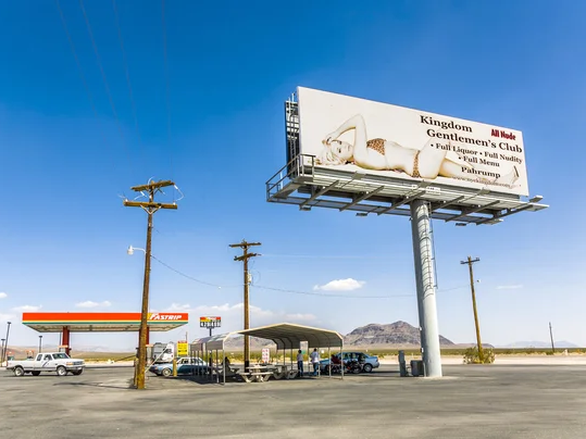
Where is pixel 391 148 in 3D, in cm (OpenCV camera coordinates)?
(579, -417, 2846)

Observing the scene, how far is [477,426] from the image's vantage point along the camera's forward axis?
1113cm

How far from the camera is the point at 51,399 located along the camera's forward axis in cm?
1970

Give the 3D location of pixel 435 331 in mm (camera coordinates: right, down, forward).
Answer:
(8215, 6477, 28018)

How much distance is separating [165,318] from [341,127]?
37507mm

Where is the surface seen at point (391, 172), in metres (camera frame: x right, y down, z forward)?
(5.75, -2.75, 28.24)

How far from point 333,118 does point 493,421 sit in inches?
738

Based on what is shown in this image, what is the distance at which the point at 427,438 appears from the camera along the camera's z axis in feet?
32.2

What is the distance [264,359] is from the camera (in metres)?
35.7

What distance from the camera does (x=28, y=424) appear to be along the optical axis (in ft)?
42.3

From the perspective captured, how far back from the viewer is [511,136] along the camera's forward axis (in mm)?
32751

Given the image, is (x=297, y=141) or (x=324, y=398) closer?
(x=324, y=398)

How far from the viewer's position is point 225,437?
10440 mm

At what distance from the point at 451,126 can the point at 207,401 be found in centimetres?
2218

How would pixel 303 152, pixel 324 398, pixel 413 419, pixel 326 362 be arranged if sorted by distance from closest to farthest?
pixel 413 419 < pixel 324 398 < pixel 303 152 < pixel 326 362

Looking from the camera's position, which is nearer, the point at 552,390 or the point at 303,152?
the point at 552,390

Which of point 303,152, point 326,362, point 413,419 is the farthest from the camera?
point 326,362

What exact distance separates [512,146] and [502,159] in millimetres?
1586

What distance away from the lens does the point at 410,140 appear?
29042mm

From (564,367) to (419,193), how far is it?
20.7m

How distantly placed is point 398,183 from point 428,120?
4.86m

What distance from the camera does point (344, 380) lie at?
90.4ft
